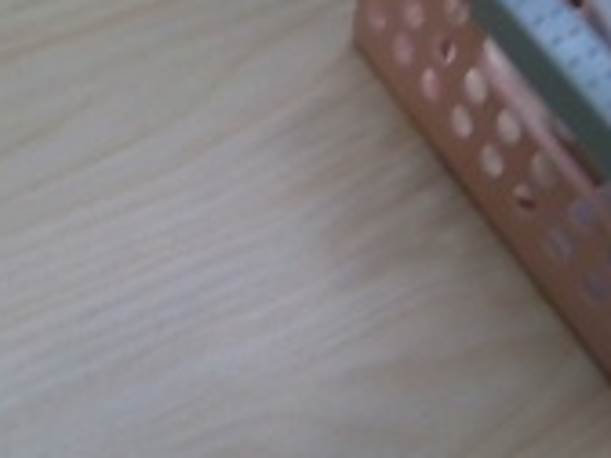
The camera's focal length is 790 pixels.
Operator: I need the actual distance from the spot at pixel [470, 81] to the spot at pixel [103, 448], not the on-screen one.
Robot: Approximately 0.138 m.
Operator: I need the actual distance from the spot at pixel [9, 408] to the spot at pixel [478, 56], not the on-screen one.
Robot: Approximately 0.153 m.
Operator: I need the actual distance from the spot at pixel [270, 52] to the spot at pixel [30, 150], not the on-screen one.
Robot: Approximately 0.086 m.
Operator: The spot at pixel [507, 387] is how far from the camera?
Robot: Approximately 0.218 m.
